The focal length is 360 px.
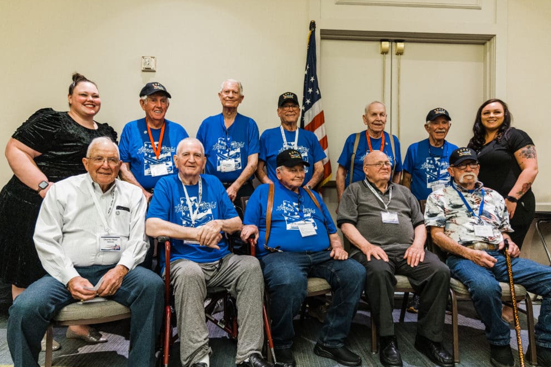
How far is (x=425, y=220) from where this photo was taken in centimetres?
264

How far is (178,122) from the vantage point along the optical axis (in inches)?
146

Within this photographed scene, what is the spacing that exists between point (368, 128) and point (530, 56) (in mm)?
2147

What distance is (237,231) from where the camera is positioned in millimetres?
2402

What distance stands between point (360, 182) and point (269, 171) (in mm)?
797

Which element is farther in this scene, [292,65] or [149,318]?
[292,65]

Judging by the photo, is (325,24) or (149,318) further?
(325,24)

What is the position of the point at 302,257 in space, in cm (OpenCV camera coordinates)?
(18, 49, 238)

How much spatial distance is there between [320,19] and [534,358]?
3367 mm

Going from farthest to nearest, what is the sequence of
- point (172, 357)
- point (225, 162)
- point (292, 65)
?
point (292, 65) → point (225, 162) → point (172, 357)

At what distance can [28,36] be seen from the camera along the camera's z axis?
3600 millimetres

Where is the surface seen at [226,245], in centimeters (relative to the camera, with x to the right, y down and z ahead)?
(-32, 41, 239)

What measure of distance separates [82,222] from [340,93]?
288 centimetres

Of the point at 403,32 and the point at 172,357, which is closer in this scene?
the point at 172,357

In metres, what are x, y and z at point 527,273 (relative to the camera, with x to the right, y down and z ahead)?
(1.63, 0.58, 2.32)

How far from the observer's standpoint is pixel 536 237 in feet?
12.3

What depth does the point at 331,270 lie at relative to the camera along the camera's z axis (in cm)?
234

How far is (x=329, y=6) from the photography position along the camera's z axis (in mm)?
3720

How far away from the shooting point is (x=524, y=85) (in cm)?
385

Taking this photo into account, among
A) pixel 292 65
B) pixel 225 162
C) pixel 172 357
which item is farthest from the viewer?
pixel 292 65

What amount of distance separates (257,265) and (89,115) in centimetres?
151

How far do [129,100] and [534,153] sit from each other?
3.65 m

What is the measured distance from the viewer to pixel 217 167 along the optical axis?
116 inches
